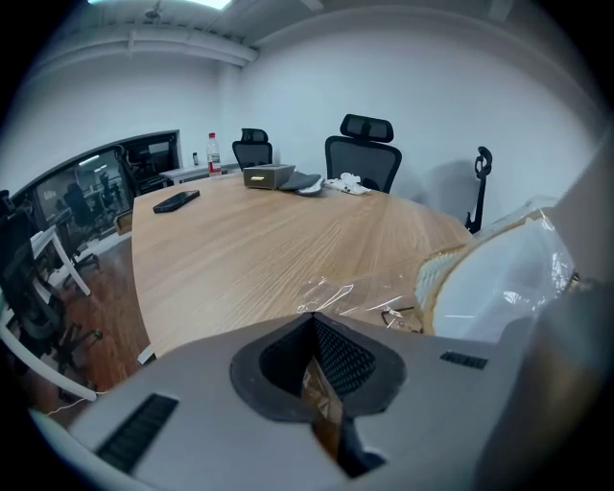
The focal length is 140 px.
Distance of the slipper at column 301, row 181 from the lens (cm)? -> 46.0 cm
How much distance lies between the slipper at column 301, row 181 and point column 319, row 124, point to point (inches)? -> 54.2 in
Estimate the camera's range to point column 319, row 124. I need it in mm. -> 1299 mm
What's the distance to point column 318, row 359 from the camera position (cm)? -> 9.1 cm
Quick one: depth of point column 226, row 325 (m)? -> 0.101 m
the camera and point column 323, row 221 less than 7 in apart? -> nope
